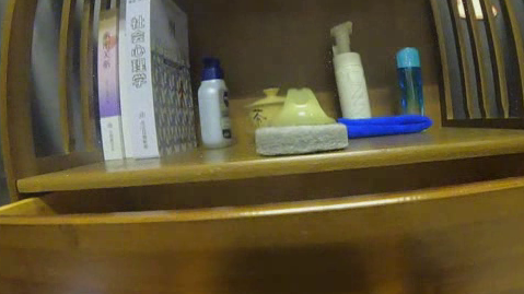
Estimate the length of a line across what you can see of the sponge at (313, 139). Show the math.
Actual size: about 7.2 cm
Edge pixels: (255, 141), (347, 138)
Size in the image = sqrt((347 - 255)^2 + (141 - 138)^2) = 92 px
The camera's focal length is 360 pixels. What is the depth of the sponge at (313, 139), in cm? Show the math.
Depth = focal length * actual size / size in the image = 360 * 7.2 / 92 = 28.2 cm
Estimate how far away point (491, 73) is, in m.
0.420
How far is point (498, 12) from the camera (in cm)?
36.1
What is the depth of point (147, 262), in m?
0.142
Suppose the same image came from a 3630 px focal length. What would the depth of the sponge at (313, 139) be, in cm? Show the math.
Depth = focal length * actual size / size in the image = 3630 * 7.2 / 92 = 284.1 cm
